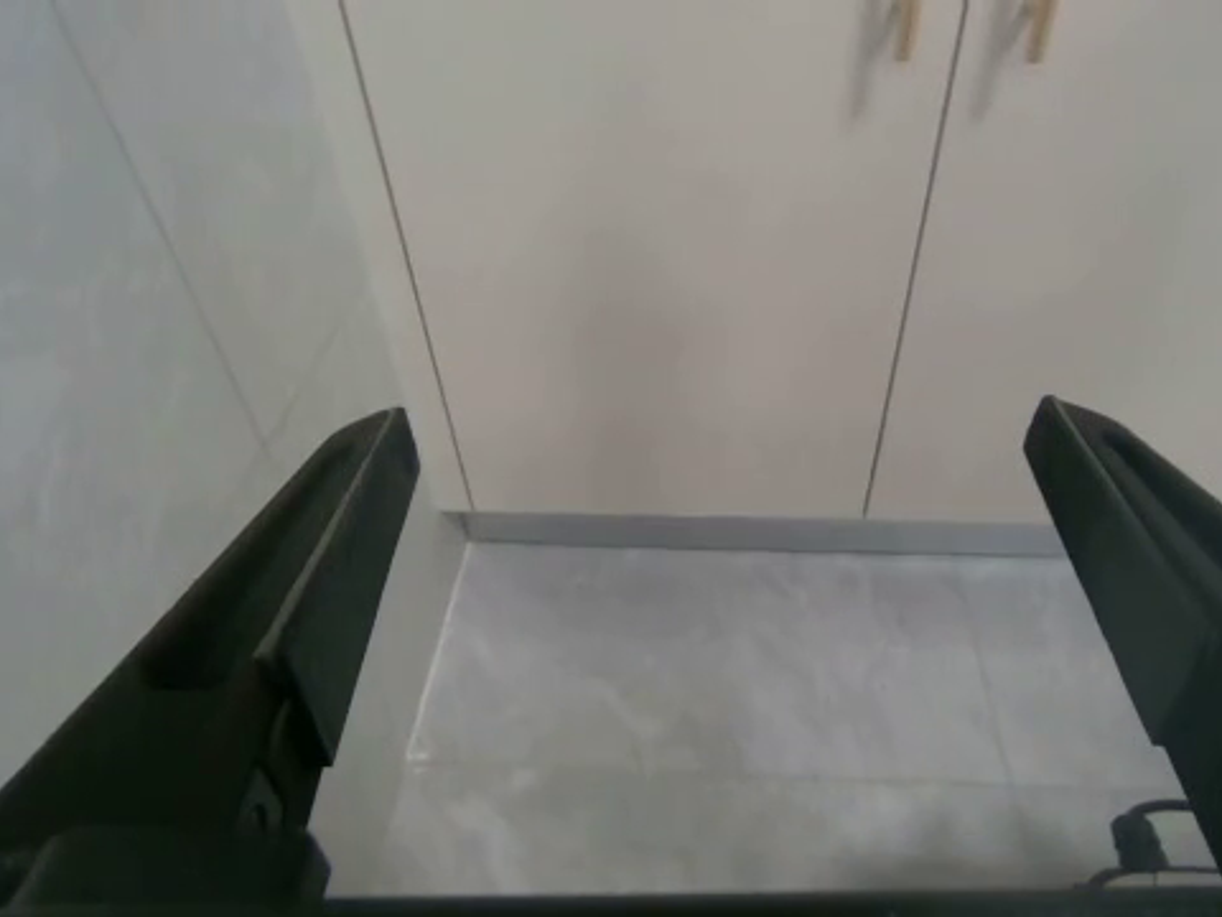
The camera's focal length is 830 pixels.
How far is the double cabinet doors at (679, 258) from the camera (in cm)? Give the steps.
True size ≈ 37.0 cm
Edges: (411, 258), (912, 258)
Size in pixels = 912 − 411 = 501 px
Distance = focal length × true size ÷ size in pixels = 830 × 37.0 ÷ 501 = 61.3 cm
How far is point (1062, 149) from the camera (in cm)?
55.1
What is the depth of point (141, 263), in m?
0.409
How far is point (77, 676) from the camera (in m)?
0.374
